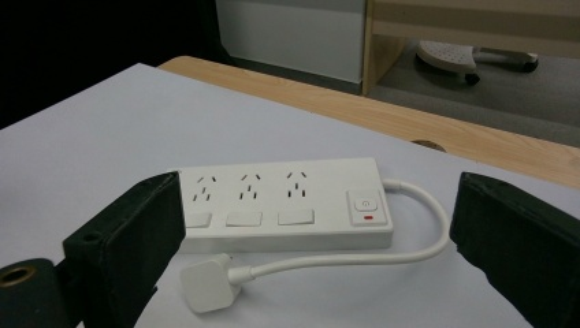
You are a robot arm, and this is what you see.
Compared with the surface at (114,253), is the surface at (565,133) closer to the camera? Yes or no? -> no
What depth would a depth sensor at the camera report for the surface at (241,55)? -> From the viewpoint of this photo, the surface at (241,55) is 176.9 cm away.
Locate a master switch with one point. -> (365,205)
